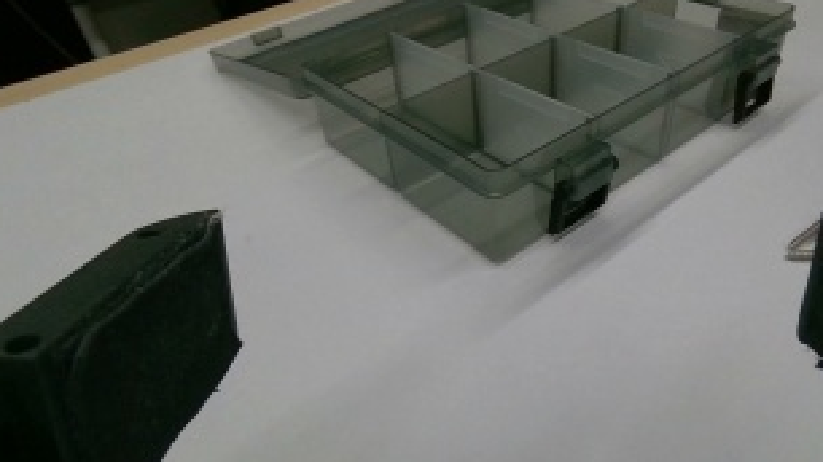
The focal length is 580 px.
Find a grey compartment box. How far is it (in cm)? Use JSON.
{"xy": [509, 84], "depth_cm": 22.9}
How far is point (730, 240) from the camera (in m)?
0.208
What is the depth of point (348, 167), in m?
0.263
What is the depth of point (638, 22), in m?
0.284
